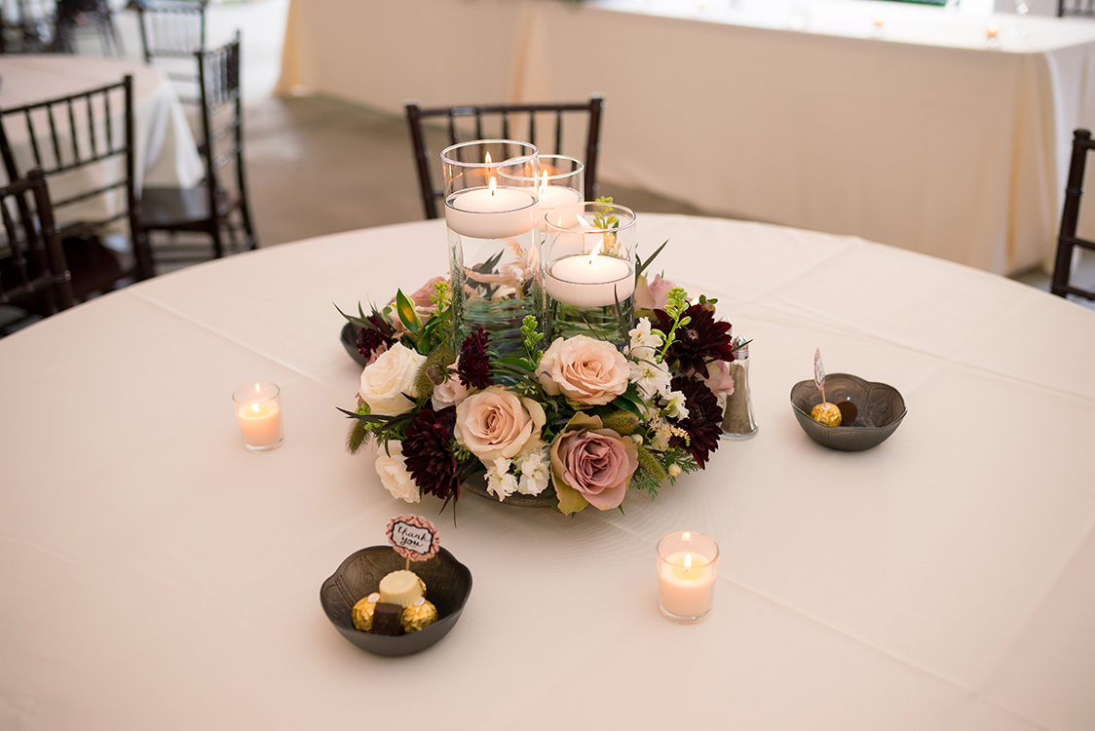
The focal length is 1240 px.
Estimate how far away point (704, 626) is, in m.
1.045
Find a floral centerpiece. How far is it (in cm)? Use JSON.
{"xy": [541, 403], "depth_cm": 112.8}
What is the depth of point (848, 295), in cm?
158.9
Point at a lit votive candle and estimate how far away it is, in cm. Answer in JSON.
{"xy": [492, 211], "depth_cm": 114.8}
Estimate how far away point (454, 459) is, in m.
1.111
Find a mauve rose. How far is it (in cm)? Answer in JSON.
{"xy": [591, 465], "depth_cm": 109.7}
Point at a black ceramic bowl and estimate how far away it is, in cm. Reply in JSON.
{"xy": [368, 581], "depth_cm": 107.0}
